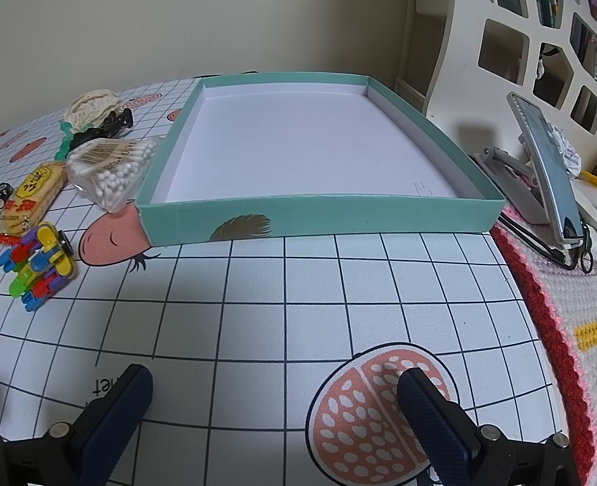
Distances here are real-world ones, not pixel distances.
Distance, the spot at pixel (172, 439) to the spot at pixel (35, 183)?
231 millimetres
What distance separates the spot at pixel (159, 179) from the spot at pixel (450, 234)?
197 millimetres
How far back from the lens is the spot at pixel (35, 183)?
169 millimetres
How much further from the camera does the spot at pixel (216, 151) appear to be than the spot at pixel (172, 439)?
148 millimetres
Give me the depth of the spot at pixel (450, 234).
185 millimetres
how far is the spot at pixel (216, 151) from the spot at pixel (193, 376) in real life
186 millimetres
Distance of the spot at pixel (298, 182) from the lens?
204 millimetres
